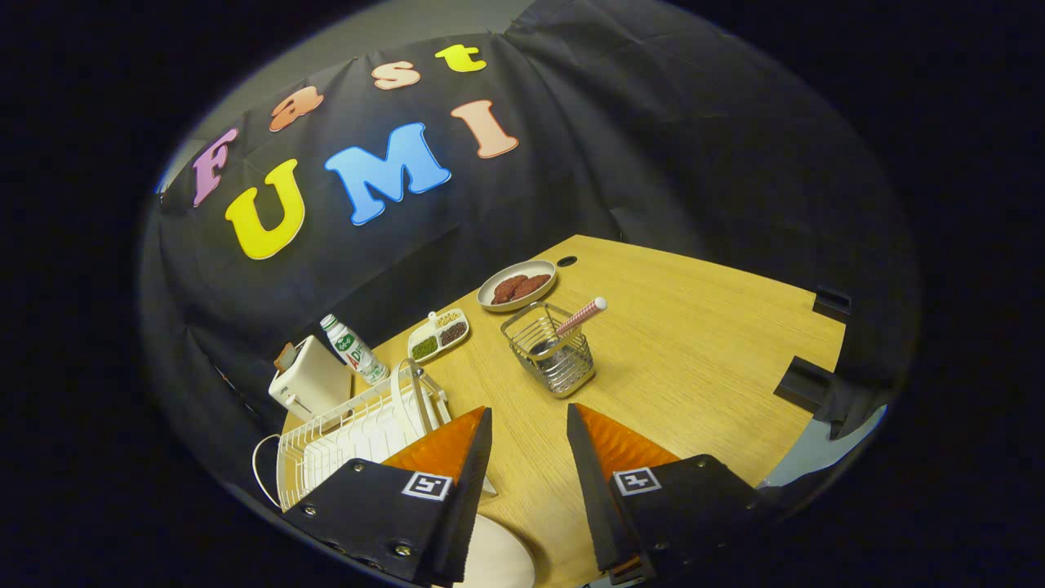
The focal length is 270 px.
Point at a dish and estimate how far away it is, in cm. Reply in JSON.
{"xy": [518, 285], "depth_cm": 61.5}
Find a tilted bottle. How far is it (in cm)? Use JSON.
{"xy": [353, 349], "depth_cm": 43.7}
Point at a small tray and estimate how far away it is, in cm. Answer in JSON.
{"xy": [438, 336], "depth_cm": 55.4}
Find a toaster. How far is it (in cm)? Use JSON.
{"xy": [309, 380], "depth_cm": 35.1}
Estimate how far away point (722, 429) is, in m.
0.17
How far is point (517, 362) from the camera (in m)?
0.41
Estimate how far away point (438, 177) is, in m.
0.73
